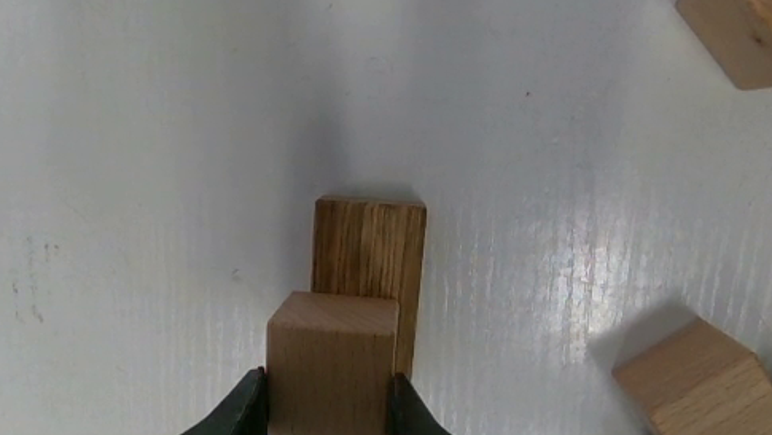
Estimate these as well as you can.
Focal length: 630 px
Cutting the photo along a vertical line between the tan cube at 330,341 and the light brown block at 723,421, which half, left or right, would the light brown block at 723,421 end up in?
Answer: right
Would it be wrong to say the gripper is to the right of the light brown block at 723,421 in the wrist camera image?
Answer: yes
